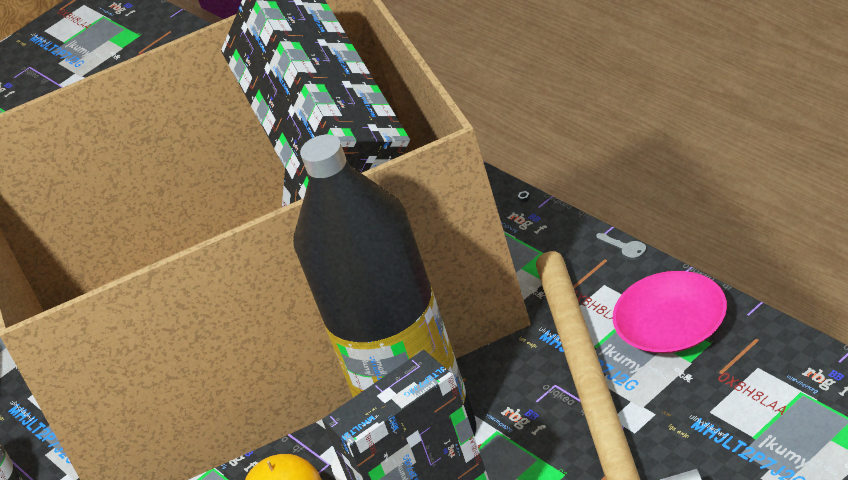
> How far into the scene is the bottle at (x=366, y=272), counting from the camera? [cm] No need to be exact. Say it as you would aloud.
One hundred thirty-three centimetres
> Tell me the distance from the viewpoint to point (x=358, y=1). [cm] No need to be exact. Say it as you would aloud.
One hundred sixty-eight centimetres
> Compute the norm of the vector from point (x=87, y=407) to the key at (x=627, y=249). [cm] No need to be exact. Say it as you would aloud.
Forty-nine centimetres
> How far does the camera sit from point (x=168, y=225)? [cm] No need to be exact. Say it as you would aloud.
One hundred seventy-four centimetres
> At what distance from the camera does the box at (x=309, y=84) appear? [cm] No need to be exact. Say it as you would aloud.
One hundred forty-eight centimetres
> Need depth of the bowl at (x=669, y=311) from the camera. [cm] No need to be exact. Say it as you would aloud.
One hundred fifty-four centimetres
> Say which is more distant from the camera: point (x=585, y=53) or point (x=87, y=407).
Point (x=585, y=53)
